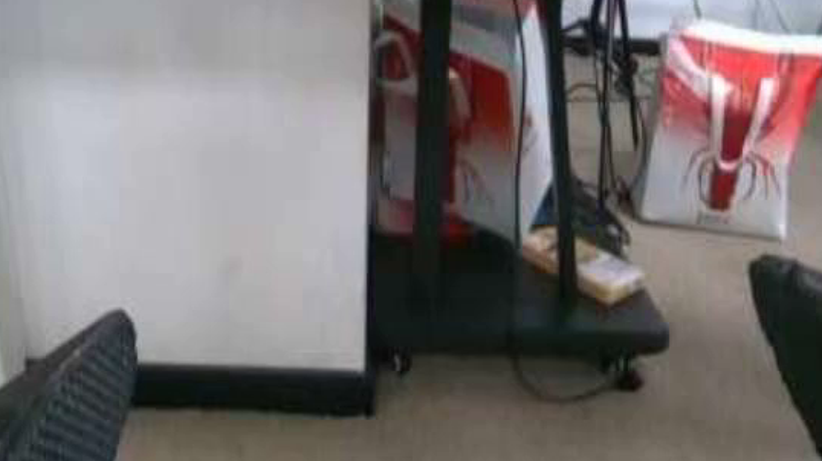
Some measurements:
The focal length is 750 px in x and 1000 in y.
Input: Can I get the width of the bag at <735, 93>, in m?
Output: 0.268 m
